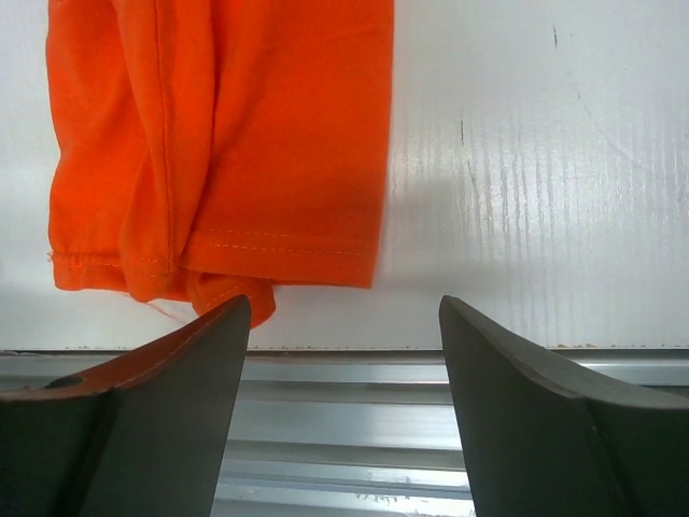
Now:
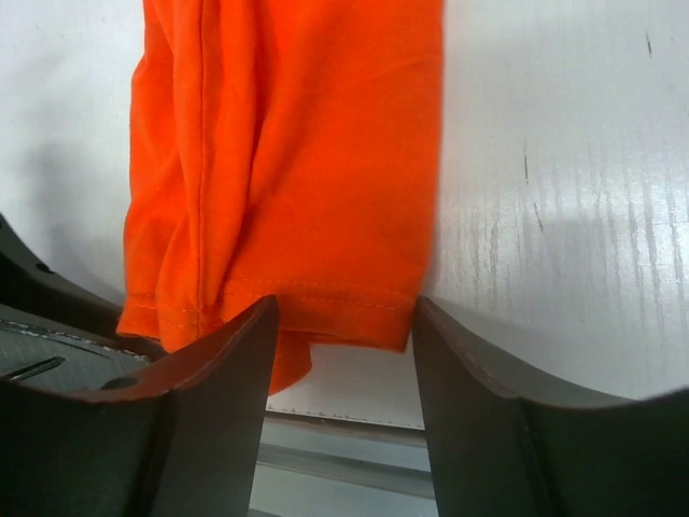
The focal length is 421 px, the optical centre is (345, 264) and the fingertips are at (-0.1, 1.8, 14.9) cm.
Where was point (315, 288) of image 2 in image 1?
[284, 239]
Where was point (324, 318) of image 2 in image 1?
[295, 266]
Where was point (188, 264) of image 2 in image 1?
[156, 215]
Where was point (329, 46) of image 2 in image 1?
[287, 3]
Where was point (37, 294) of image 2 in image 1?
out of view
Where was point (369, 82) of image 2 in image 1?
[326, 42]
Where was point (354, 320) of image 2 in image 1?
[323, 267]
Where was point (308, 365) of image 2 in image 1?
[272, 307]
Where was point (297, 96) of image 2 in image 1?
[255, 50]
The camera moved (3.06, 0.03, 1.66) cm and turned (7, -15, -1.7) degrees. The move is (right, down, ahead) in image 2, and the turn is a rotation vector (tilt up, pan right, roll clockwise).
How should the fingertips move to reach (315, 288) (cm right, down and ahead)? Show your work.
In image 1: (284, 239)
Lens distortion: small
Without the rotation = (284, 239) rotated by (-7, 15, 1.7) degrees = (395, 291)
Shift in x = 395 - 315 = 80 px
Pixels from centre = 395 - 345 = 50 px
Depth = (focal length · move right - pixels from centre · move ahead) / shift = (421 · 3.06 - 50 · 1.66) / 80 = (1288.26 - 83) / 80 = 1205.26 / 80 = 15.1 cm
Right of the camera = (x - centre x) · depth / focal length = (315 - 345) · 15.1 / 421 = -1.1 cm
Down from the camera = (y - centre y) · depth / focal length = (288 - 264) · 15.1 / 421 = 0.9 cm
From the fingertips = (right, down, depth) - fingertips = (-1.1, 0.9, 15.1) - (-0.1, 1.8, 14.9) = (-1.0, -0.9, 0.2) cm
Would the fingertips close on that exact spot? maybe
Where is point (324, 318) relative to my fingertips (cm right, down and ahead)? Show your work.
In image 1: (295, 266)
Lens distortion: small
Without the rotation = (295, 266) rotated by (-7, 15, 1.7) degrees = (405, 318)
Shift in x = 405 - 324 = 81 px
Pixels from centre = 405 - 345 = 60 px
Depth = (focal length · move right - pixels from centre · move ahead) / shift = (421 · 3.06 - 60 · 1.66) / 81 = (1288.26 - 99.6) / 81 = 1188.66 / 81 = 14.7 cm
Right of the camera = (x - centre x) · depth / focal length = (324 - 345) · 14.7 / 421 = -0.7 cm
Down from the camera = (y - centre y) · depth / focal length = (318 - 264) · 14.7 / 421 = 1.9 cm
From the fingertips = (right, down, depth) - fingertips = (-0.7, 1.9, 14.7) - (-0.1, 1.8, 14.9) = (-0.6, 0.1, -0.2) cm
Would the fingertips close on that exact spot? yes
